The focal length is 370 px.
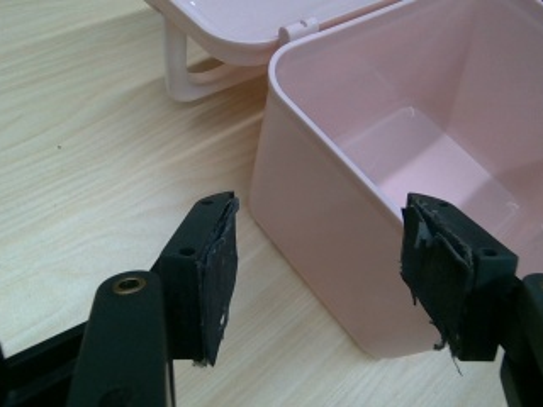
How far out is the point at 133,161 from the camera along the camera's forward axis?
27.6cm

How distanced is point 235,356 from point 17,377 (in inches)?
6.81

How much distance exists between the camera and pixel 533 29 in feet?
0.81

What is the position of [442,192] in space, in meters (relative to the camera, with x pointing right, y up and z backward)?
(0.146, 0.009, -0.308)

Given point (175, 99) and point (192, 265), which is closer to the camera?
point (192, 265)

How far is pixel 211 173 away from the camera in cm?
28.2

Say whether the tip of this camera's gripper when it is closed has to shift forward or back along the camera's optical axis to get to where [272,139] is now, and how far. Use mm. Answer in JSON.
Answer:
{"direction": "forward", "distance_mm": 72}

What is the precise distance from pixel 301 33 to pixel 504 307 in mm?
153

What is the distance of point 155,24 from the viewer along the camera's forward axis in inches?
13.79

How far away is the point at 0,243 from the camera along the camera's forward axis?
0.764ft

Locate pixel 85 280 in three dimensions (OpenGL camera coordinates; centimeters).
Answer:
(-11.3, -4.7, -23.0)

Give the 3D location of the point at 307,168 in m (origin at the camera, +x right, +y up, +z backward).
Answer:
(0.017, 0.016, -0.174)

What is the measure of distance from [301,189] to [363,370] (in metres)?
0.13

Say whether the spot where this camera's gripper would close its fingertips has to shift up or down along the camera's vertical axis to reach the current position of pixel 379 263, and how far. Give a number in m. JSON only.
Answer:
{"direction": "down", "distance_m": 0.020}

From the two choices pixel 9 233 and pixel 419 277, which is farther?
pixel 9 233

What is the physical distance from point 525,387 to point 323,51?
0.578 ft

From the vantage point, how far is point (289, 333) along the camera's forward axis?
23.4cm

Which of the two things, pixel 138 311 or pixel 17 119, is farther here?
pixel 17 119

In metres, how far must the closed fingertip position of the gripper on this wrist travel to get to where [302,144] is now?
0.06

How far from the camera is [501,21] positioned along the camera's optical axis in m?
0.26

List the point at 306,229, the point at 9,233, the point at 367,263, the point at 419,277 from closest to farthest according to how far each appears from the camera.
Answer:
1. the point at 419,277
2. the point at 367,263
3. the point at 306,229
4. the point at 9,233

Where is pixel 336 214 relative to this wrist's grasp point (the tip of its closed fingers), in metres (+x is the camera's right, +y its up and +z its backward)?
(0.016, 0.002, -0.061)

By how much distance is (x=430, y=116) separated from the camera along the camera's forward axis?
344mm

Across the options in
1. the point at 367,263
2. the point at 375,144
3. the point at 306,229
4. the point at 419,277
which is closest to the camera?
the point at 419,277

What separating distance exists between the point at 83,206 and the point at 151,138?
71mm

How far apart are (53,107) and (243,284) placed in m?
0.20

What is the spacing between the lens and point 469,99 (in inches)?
12.11
